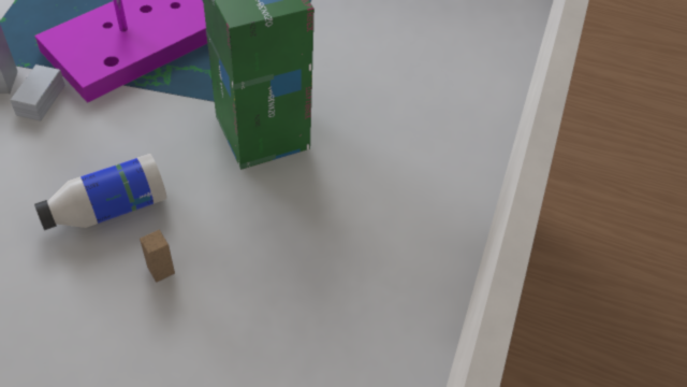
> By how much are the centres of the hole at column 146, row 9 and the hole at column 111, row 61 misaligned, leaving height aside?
10.7 centimeters
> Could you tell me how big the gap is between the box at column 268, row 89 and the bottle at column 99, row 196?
9.3 centimeters
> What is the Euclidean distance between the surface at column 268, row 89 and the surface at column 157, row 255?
20.7 centimeters
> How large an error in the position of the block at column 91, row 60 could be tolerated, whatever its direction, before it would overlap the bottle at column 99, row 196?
14.2 centimeters
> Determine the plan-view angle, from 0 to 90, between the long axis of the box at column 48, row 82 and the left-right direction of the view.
76 degrees
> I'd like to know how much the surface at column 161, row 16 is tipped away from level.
0 degrees
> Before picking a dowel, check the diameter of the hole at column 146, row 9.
1.6 centimeters
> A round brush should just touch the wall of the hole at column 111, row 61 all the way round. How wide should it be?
1.9 centimeters
